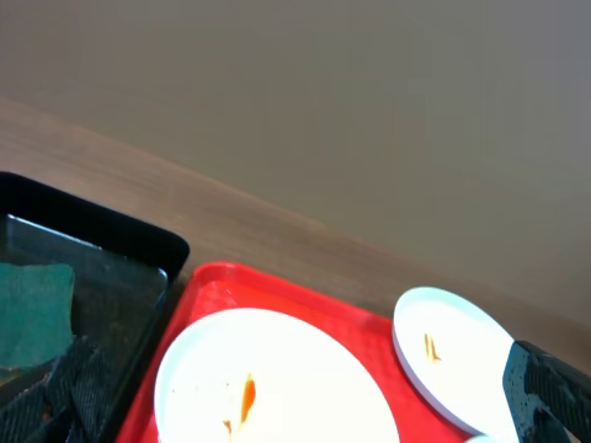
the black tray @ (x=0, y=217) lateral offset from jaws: Left by 27 cm.
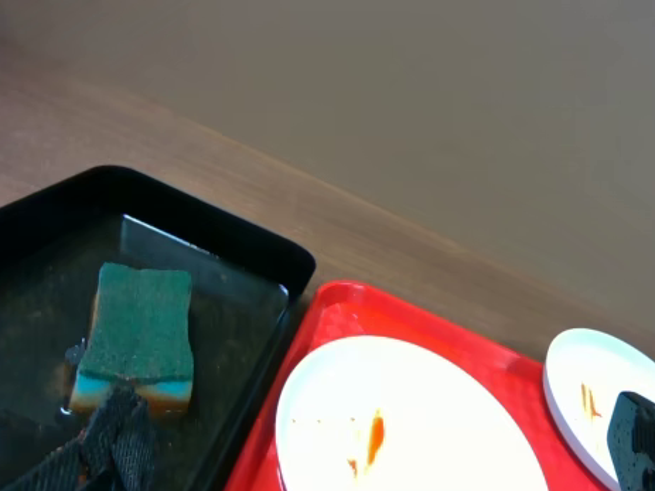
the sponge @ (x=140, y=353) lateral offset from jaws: Left by 13 cm.
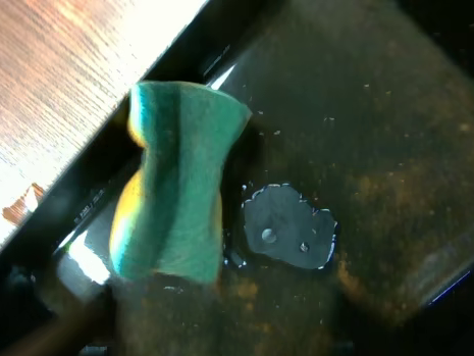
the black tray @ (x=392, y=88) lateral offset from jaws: Right by 9 cm.
